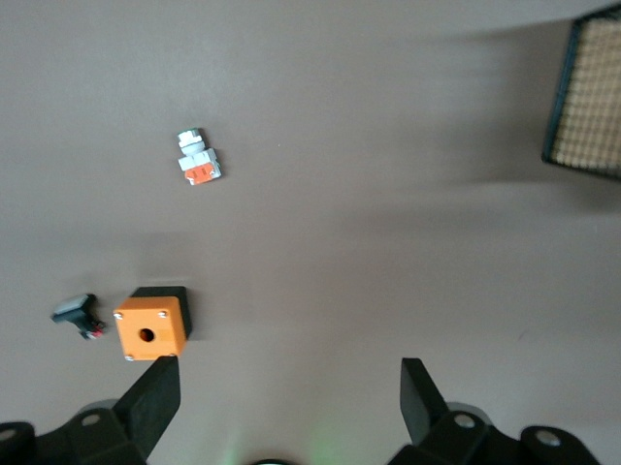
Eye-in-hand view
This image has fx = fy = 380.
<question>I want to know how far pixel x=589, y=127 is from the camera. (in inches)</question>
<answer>~16.2 in.</answer>
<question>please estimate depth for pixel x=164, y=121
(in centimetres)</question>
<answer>~45.0 cm.</answer>
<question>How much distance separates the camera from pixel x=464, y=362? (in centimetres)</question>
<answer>~56.2 cm.</answer>
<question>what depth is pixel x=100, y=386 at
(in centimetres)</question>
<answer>~58.7 cm.</answer>
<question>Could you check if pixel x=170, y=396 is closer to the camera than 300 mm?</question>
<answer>Yes.</answer>
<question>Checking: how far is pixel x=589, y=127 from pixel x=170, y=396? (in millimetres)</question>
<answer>~484 mm.</answer>
